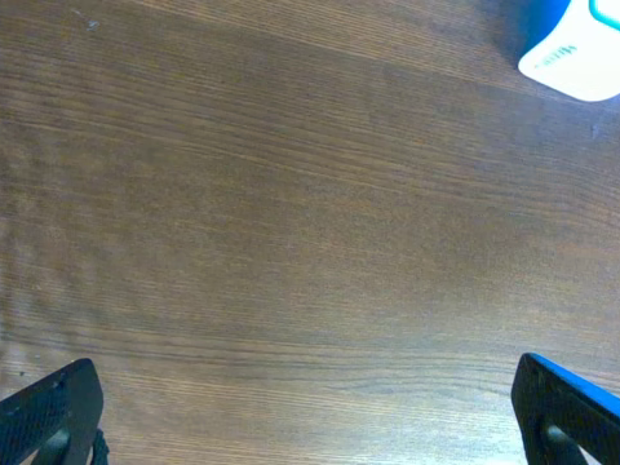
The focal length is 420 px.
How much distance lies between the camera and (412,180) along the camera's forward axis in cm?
35.2

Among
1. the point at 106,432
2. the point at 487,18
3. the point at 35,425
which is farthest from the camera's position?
the point at 487,18

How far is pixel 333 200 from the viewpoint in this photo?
0.342 metres

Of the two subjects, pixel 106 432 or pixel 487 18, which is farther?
pixel 487 18

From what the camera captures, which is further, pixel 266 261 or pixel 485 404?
pixel 485 404

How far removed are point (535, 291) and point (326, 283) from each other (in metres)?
0.190

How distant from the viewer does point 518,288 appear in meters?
0.368

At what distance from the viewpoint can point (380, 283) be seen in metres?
0.349

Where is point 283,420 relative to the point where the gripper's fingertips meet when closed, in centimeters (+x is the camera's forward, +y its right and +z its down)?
(24.3, -2.0, 11.8)

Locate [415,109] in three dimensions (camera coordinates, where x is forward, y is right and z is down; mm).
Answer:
(351, 88, -103)

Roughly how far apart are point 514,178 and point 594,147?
0.086 metres

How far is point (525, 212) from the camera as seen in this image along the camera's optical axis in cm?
36.8

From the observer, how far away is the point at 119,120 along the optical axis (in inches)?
12.40

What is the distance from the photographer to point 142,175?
0.318 m

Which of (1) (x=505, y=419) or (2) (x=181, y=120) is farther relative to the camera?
(1) (x=505, y=419)

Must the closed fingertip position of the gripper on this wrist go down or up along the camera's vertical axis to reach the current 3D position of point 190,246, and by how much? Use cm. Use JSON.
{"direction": "up", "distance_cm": 2.3}

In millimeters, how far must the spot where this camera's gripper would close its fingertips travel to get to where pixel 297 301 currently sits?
244

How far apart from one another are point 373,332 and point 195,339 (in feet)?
0.473

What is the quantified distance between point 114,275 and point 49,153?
10.2 centimetres

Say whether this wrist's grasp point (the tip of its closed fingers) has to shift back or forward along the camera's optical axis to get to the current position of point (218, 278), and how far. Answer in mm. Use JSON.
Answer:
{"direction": "forward", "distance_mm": 233}

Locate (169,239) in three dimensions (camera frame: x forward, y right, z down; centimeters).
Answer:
(32.2, -10.8, 0.6)

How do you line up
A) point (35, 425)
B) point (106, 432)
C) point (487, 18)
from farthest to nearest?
point (487, 18) > point (106, 432) > point (35, 425)

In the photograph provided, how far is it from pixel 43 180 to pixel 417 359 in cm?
32.7

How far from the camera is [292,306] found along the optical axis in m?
0.338

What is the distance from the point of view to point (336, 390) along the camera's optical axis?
13.57 inches

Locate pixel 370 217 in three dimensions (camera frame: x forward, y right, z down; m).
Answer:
(0.346, 0.049, -0.012)

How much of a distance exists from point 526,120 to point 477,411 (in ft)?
0.848
